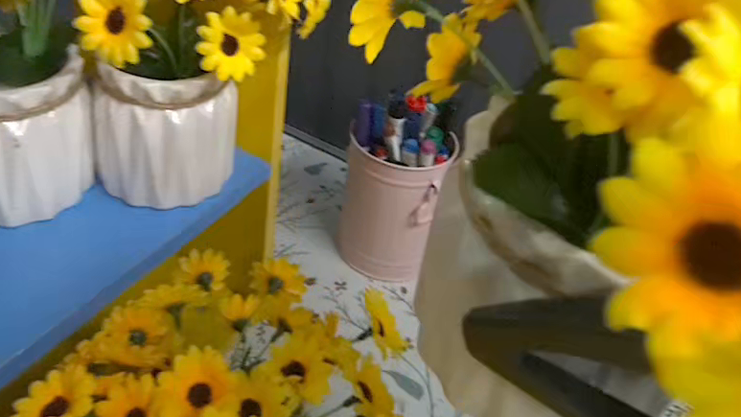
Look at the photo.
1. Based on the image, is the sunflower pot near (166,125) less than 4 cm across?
No
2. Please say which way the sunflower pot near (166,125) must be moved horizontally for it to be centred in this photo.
right
